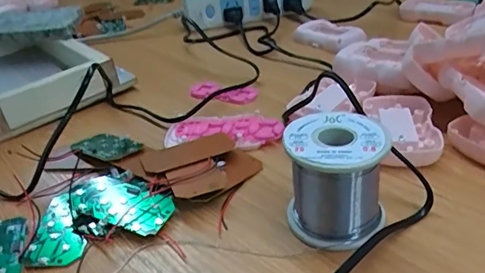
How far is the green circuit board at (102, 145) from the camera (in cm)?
40.6
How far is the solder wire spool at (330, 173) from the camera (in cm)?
29.3
